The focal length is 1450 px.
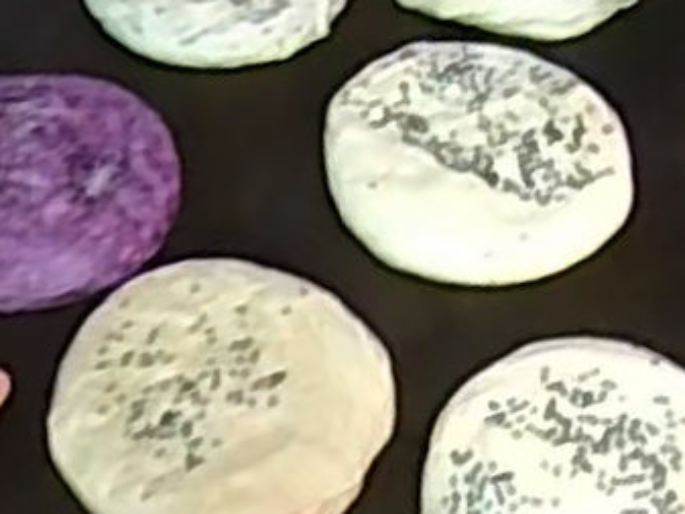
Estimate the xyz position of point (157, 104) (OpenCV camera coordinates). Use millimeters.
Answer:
(-82, -68, 640)

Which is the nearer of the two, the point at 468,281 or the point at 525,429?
the point at 525,429

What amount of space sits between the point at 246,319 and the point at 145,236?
0.064 meters

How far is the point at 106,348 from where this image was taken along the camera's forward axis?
54.4 cm

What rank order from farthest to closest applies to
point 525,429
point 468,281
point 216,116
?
1. point 216,116
2. point 468,281
3. point 525,429

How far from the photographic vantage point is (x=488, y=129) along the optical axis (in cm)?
60.6

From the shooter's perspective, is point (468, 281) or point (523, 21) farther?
point (523, 21)

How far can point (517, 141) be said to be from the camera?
601 mm

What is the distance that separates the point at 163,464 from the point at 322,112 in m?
0.190

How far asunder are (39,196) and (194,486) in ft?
0.485

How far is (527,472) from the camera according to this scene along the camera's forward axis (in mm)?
510

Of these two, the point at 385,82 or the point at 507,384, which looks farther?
the point at 385,82

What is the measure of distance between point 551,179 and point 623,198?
3.0 cm

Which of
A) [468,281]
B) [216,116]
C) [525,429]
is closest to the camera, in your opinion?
[525,429]

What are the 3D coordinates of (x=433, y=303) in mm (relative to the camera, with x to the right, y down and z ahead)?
(36, 19, 578)

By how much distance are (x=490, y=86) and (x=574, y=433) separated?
0.168 meters

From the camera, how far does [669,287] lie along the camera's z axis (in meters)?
0.585

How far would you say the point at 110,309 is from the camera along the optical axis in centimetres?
55.4

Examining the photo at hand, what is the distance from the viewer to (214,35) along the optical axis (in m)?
0.648

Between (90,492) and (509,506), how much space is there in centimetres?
14.8

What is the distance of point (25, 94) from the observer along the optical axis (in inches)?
24.29

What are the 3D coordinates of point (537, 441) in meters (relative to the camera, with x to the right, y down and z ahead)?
(0.069, 0.065, 0.518)

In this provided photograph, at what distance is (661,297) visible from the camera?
0.581 m
